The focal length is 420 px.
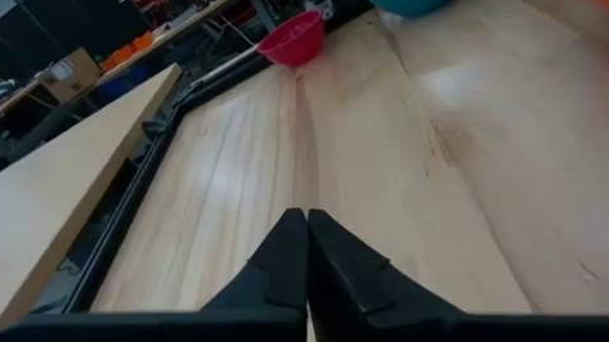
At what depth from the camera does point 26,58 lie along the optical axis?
3690mm

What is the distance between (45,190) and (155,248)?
42.7 cm

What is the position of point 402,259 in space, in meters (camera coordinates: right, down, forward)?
(0.063, 0.057, 0.279)

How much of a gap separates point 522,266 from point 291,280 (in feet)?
0.681

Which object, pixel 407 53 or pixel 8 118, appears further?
pixel 8 118

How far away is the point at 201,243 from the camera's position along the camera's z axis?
414mm

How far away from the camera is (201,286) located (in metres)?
0.365

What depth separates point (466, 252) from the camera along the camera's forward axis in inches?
10.15

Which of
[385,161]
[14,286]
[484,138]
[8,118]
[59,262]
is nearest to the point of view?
[484,138]

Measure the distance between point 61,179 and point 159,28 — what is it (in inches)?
90.31

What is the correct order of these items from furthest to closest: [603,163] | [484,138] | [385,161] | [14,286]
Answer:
[14,286]
[385,161]
[484,138]
[603,163]

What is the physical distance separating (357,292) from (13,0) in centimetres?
479.8

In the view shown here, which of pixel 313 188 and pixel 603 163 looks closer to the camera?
pixel 603 163

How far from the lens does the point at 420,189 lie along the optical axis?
31.6cm

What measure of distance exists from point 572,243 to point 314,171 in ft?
0.733

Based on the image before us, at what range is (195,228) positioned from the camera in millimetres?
443

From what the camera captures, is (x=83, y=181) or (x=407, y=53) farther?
(x=83, y=181)

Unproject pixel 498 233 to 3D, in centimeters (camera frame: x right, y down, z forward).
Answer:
(11.5, 3.7, 25.6)

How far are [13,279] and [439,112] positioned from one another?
0.531 m

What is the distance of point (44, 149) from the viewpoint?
1064 millimetres

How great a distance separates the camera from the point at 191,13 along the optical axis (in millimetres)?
2632

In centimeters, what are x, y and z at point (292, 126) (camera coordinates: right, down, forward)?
(-1.5, -5.4, 50.1)

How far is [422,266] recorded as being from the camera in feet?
0.874
